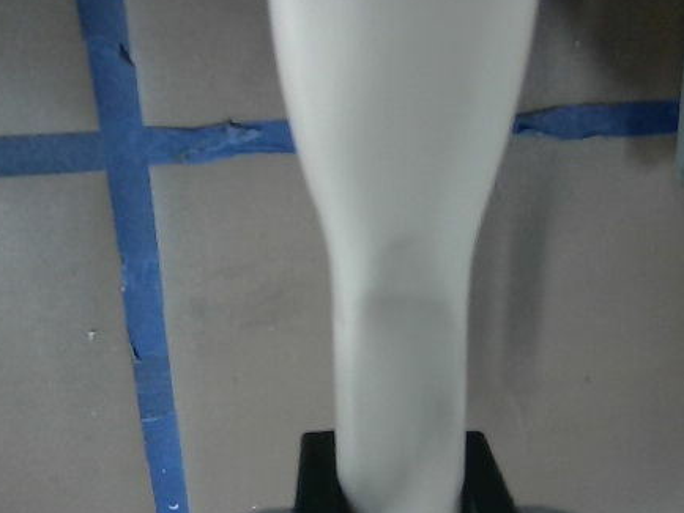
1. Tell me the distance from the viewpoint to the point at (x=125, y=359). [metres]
Around 0.204 metres.
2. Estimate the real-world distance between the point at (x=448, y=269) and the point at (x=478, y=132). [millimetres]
~24 millimetres
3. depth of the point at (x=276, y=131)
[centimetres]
Roughly 17.8 centimetres from the viewpoint.
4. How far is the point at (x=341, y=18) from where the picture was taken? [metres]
I'd say 0.116 metres.
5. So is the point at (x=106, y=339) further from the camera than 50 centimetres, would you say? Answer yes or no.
no
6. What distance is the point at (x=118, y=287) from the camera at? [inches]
About 7.6 inches from the camera.
